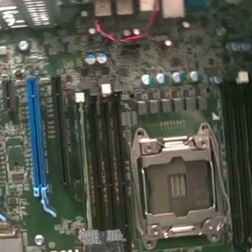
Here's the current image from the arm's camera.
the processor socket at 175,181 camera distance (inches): 12.5
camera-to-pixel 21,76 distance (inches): 11.7
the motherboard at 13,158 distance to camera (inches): 11.8
